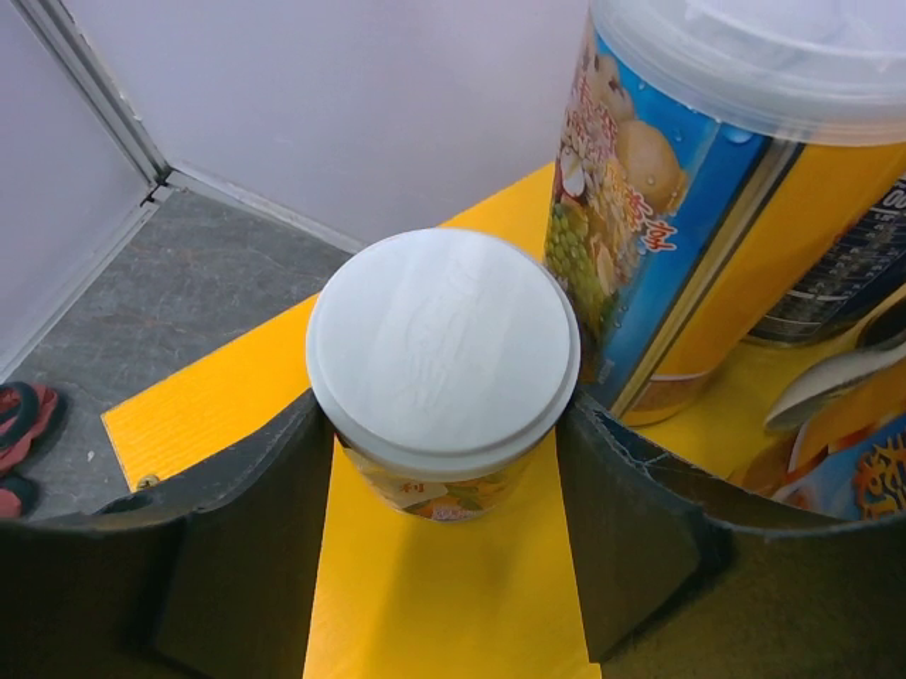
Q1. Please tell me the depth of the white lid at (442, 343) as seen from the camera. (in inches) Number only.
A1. 5.0

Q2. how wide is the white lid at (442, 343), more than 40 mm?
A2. yes

